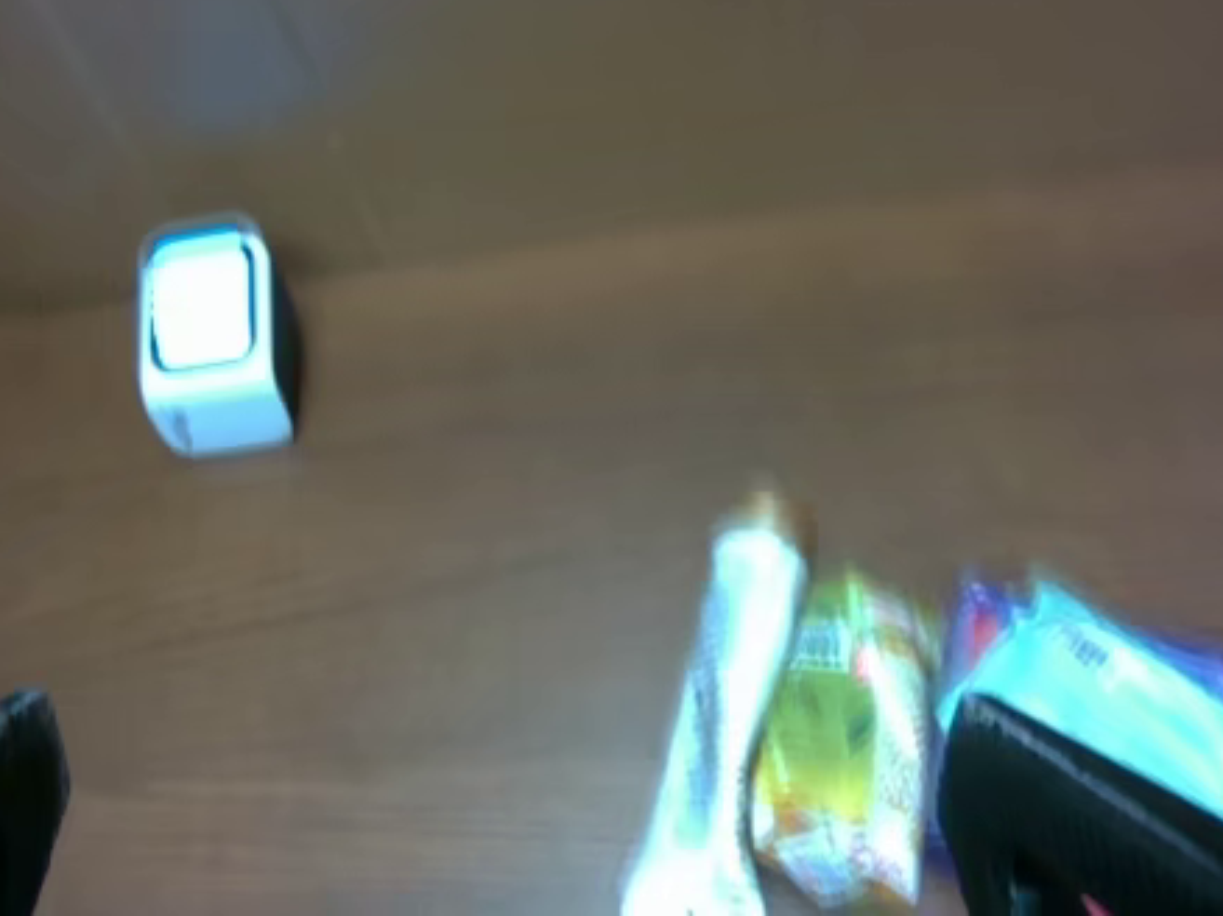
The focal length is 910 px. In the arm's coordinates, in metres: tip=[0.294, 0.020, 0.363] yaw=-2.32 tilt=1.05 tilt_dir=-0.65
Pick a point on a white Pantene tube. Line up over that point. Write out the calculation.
White Pantene tube: pixel (693, 864)
Going straight down, the gripper lands: below the image
Error right in the image ≈ 0.026 m
Error up in the image ≈ 0.038 m
Image right, in the arm's axes = (cos(yaw), sin(yaw)) = (cos(-2.32), sin(-2.32)) = (-0.681, -0.732)
Image up, in the arm's axes = (-sin(yaw), cos(yaw)) = (0.732, -0.681)
Move = error right * image right + error up * image up = 0.026 * (-0.681, -0.732) + 0.038 * (0.732, -0.681) = (0.010, -0.045) m
Goal = tip + move = (0.294, 0.020) + (0.010, -0.045) = (0.304, -0.025) m
Length of the move = sqrt(0.010^2 + (-0.045)^2) = 0.046 m
Lined up before moving (within 0.02 m)? 0.046 >= 0.02, so no
